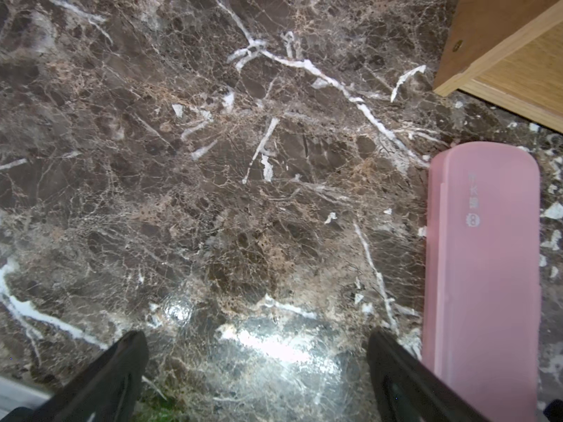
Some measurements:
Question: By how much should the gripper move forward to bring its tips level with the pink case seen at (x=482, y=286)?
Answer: About 69 mm

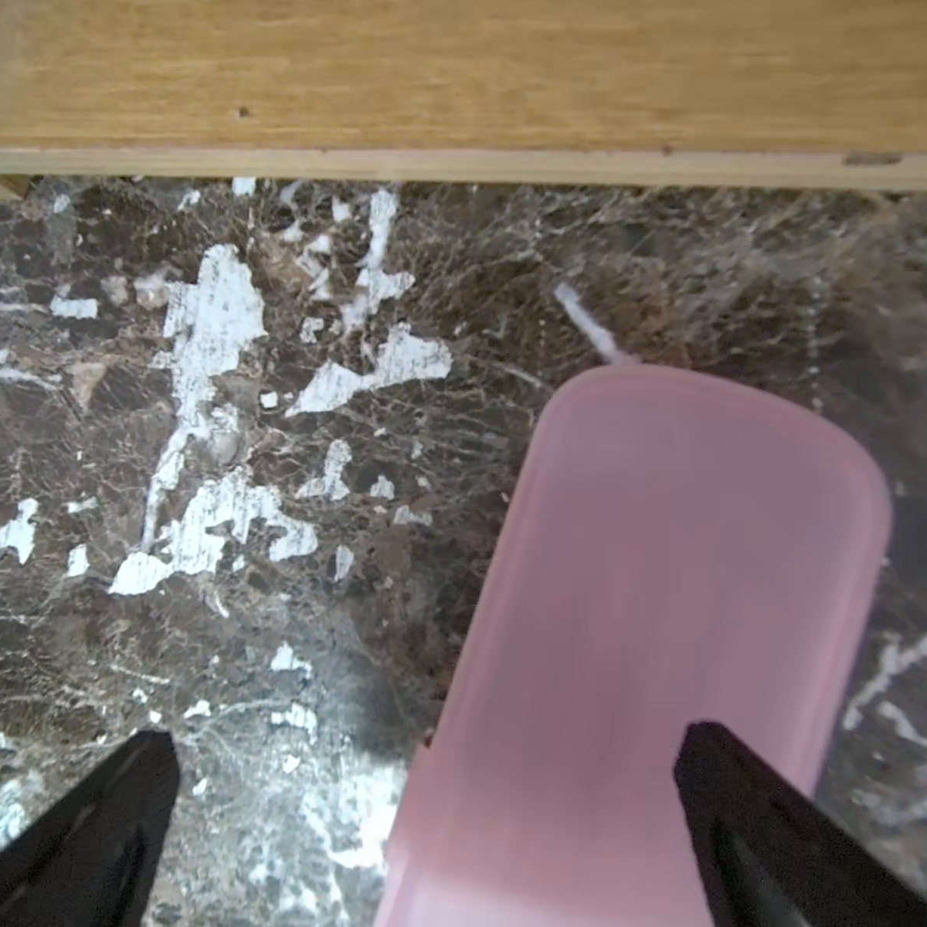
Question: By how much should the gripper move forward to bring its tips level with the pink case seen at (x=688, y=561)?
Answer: About 43 mm

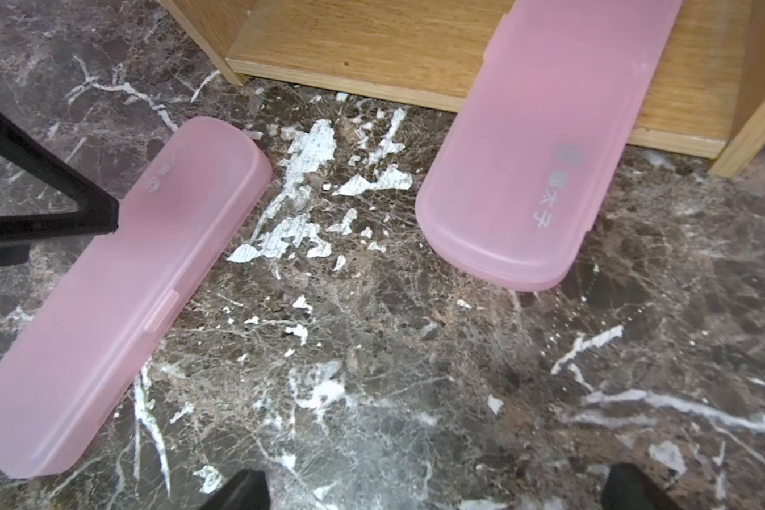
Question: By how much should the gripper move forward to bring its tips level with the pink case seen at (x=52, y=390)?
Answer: About 97 mm

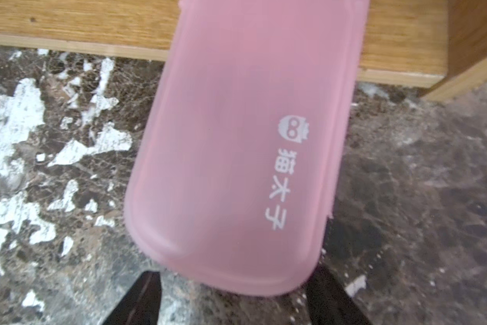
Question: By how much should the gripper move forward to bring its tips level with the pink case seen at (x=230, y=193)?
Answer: About 13 mm

